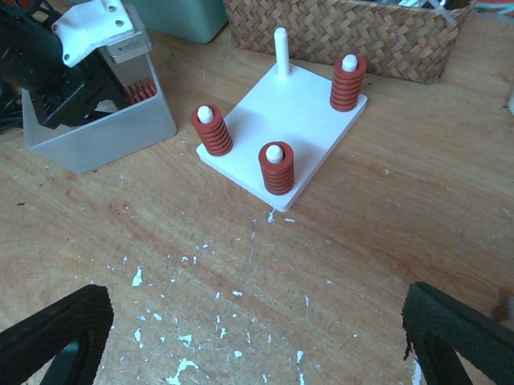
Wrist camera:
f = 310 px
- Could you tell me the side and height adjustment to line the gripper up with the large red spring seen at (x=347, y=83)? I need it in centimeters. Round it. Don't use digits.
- eight centimetres to the right, three centimetres up
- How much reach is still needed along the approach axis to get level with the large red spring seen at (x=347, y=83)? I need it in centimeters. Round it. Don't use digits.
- twenty-five centimetres
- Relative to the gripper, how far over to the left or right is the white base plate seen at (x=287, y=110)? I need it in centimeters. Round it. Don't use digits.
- three centimetres to the right
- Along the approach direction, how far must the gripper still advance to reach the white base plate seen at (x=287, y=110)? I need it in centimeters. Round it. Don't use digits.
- twenty-eight centimetres
